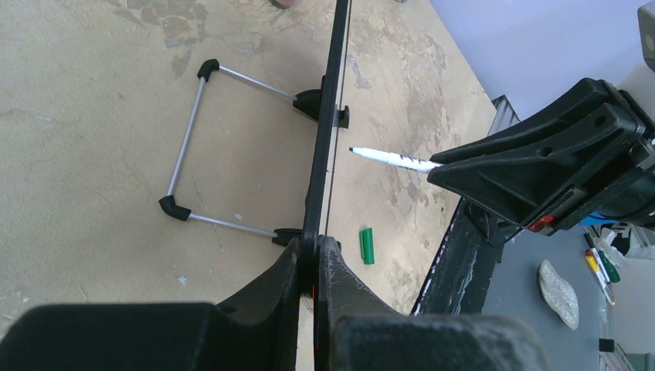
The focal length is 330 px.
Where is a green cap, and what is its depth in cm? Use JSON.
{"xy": [364, 233], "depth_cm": 38.5}
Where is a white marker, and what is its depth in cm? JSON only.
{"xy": [415, 164], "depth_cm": 26.3}
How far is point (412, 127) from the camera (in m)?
0.511
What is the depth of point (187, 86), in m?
0.303
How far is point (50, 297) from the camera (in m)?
0.208
